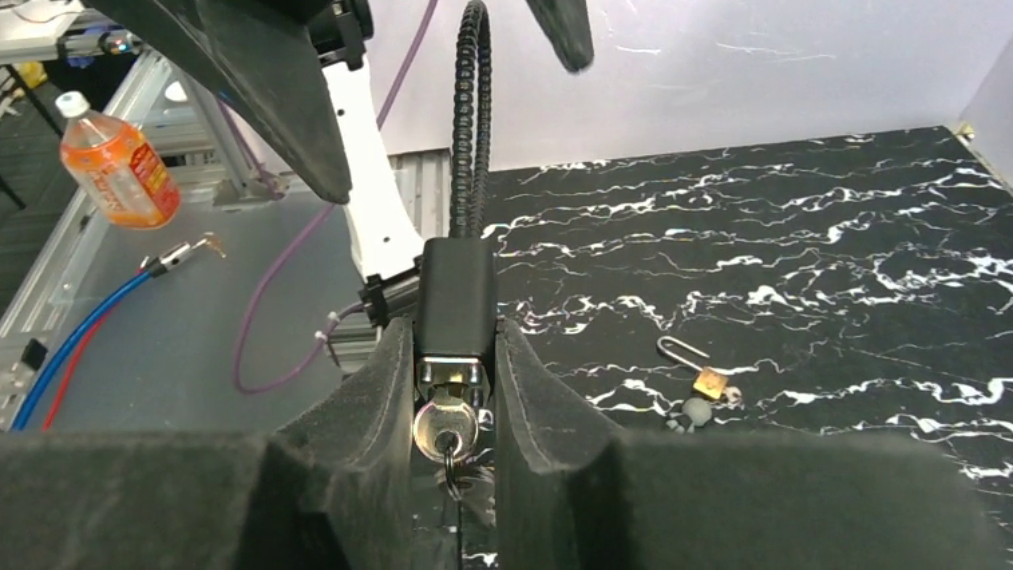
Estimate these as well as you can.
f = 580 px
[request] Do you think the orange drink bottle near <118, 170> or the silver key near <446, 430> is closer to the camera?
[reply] silver key
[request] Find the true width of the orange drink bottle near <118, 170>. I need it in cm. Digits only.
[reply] 10.5
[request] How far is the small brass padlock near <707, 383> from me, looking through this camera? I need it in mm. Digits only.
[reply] 585
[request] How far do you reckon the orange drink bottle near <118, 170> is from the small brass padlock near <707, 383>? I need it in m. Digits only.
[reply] 0.745
